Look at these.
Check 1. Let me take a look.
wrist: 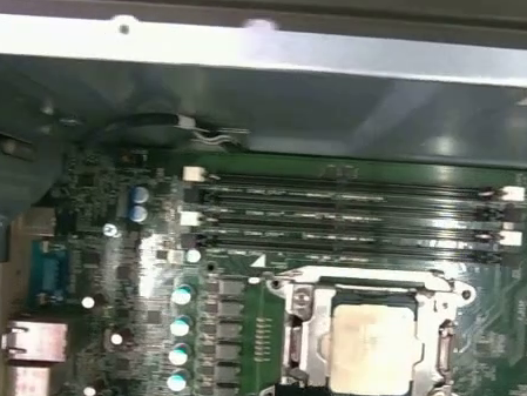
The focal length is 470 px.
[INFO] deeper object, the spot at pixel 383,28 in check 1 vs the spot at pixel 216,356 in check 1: spot at pixel 216,356 in check 1
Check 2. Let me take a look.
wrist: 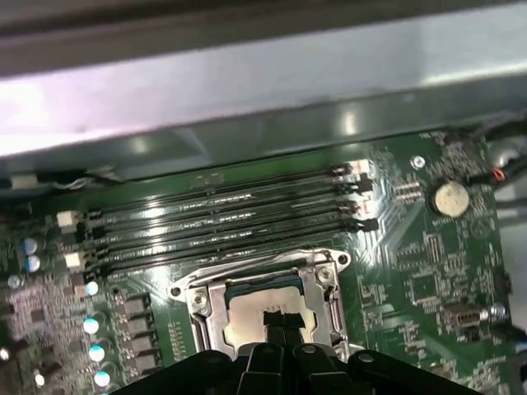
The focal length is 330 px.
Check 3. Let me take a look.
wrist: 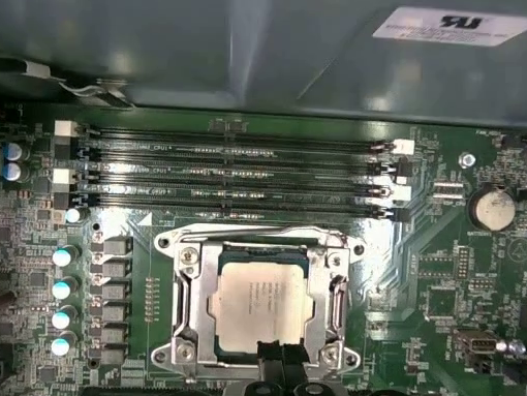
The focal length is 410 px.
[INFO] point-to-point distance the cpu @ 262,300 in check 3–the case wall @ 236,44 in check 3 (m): 0.124
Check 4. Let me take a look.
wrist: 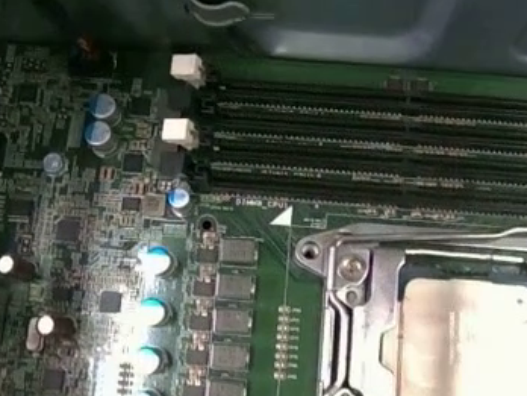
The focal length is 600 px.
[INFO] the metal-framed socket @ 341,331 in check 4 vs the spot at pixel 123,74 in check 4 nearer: metal-framed socket @ 341,331 in check 4
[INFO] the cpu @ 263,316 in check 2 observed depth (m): 0.173
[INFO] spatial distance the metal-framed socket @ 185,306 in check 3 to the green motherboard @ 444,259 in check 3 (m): 0.132
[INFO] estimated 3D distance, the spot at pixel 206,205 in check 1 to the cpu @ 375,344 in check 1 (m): 0.106
